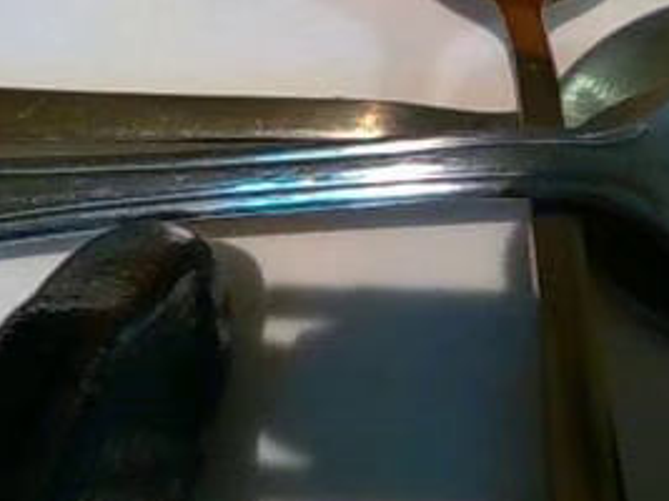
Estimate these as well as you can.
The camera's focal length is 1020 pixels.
1. How far from the camera would you say the surface at (657,309) is?
[A] 153mm [B] 99mm
B
2. Determine whether the surface at (296,126) is positioned at a distance of less than 200mm from the camera.
[A] No [B] Yes
B
3. what depth is the surface at (169,63) at
[A] 84mm [B] 59mm [C] 41mm [D] 121mm
D
4. what is distance of the surface at (154,156) to the camera
[A] 30mm [B] 57mm [C] 213mm [D] 110mm
D
5. how far apart the surface at (169,63) and the surface at (404,91)
[A] 28mm [B] 57mm [C] 117mm
A
